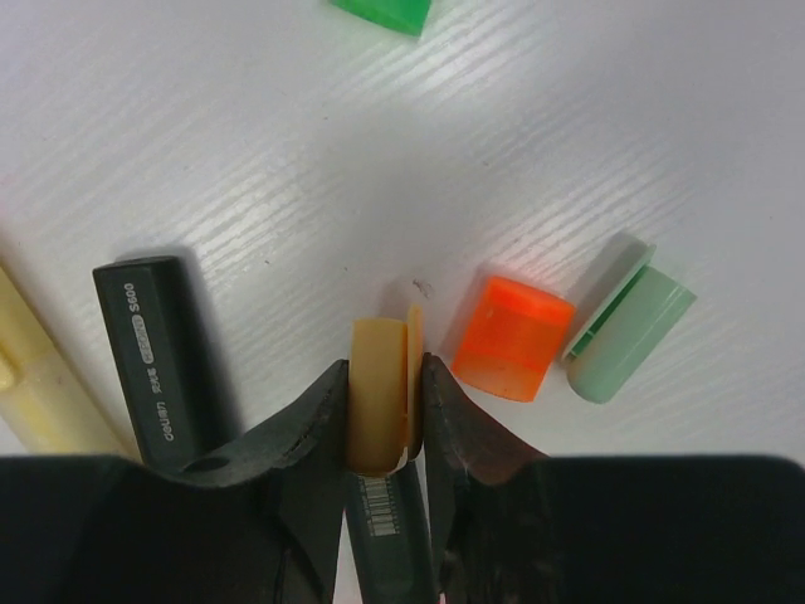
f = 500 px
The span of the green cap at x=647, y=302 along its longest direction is 4 cm.
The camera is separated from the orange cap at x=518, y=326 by 14 cm.
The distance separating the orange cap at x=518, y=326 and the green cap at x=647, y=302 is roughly 3 cm.
